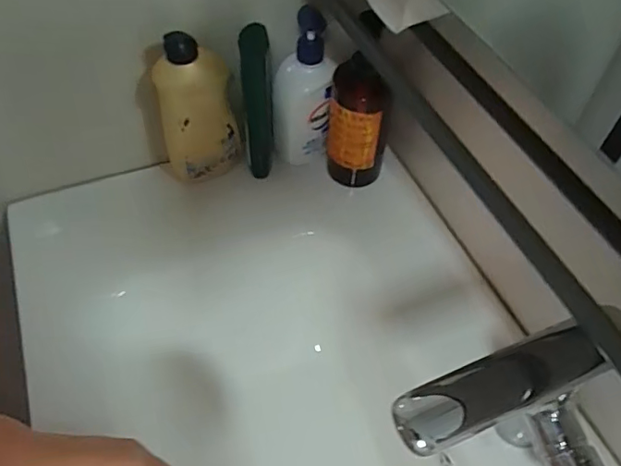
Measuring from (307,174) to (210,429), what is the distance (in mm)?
347

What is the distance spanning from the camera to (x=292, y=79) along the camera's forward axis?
0.616 meters

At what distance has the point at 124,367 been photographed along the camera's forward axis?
640 mm

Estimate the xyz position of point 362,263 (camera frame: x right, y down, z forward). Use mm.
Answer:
(63, 37, 631)

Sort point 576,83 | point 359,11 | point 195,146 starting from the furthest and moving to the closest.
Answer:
point 576,83
point 195,146
point 359,11

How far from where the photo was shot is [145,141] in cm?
66.0

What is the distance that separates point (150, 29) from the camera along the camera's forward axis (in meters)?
0.530

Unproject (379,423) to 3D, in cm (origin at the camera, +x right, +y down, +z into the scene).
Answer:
(8.5, 23.6, 64.7)

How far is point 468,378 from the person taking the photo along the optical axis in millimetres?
330

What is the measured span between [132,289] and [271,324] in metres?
0.177

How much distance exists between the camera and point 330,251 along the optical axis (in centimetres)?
64.3

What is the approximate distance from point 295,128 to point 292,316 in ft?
0.761

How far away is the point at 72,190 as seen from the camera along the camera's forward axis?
66.4 centimetres

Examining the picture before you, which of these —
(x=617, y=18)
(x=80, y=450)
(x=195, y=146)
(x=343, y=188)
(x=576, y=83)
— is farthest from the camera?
(x=576, y=83)

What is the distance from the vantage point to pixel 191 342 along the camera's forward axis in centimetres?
63.7

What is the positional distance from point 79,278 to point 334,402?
1.148ft

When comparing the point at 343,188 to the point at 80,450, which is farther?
the point at 343,188

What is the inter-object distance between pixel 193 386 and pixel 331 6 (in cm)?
47.1

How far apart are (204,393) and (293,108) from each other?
0.370 meters

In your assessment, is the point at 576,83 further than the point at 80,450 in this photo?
Yes

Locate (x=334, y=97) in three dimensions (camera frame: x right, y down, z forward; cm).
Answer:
(2.9, -15.9, 61.1)

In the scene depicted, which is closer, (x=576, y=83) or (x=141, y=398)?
(x=141, y=398)

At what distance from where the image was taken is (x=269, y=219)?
2.201 ft
